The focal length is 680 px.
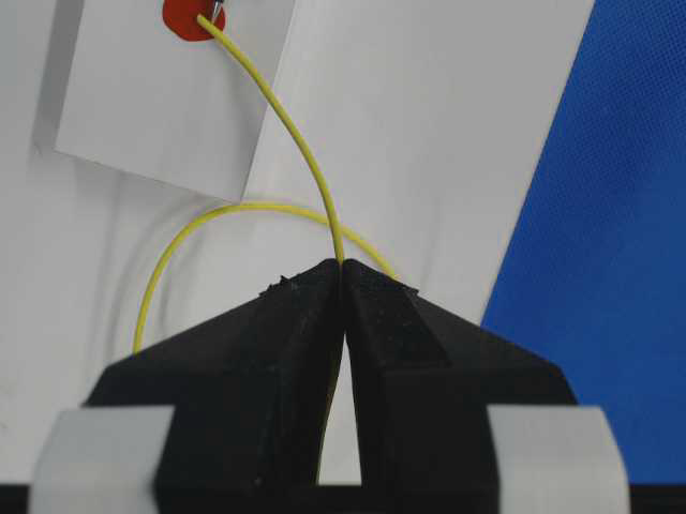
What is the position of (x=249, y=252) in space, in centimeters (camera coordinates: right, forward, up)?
(-2.7, 22.3, 0.0)

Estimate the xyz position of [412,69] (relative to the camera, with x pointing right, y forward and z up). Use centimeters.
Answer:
(2.6, 21.5, 5.8)

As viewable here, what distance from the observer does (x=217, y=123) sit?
0.193 metres

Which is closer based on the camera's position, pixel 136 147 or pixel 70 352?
pixel 136 147

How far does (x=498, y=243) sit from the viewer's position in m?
0.233

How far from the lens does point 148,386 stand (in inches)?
2.93

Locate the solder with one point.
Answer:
(288, 127)

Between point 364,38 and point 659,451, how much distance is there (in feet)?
0.631

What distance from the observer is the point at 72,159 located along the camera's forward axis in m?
0.211

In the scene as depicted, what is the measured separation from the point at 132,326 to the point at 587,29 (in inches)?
6.98

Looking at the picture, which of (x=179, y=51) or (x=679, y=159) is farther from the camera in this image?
(x=679, y=159)

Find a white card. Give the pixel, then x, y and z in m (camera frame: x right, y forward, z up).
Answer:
(140, 108), at (-0.053, 0.191, 0.040)

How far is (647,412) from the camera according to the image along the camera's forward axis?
258mm

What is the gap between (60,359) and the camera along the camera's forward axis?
0.227 meters

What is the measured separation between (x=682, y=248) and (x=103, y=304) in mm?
201

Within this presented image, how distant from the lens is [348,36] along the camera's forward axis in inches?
8.31

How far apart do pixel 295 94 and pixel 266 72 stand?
0.024 meters

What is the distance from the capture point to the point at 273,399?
0.235 feet
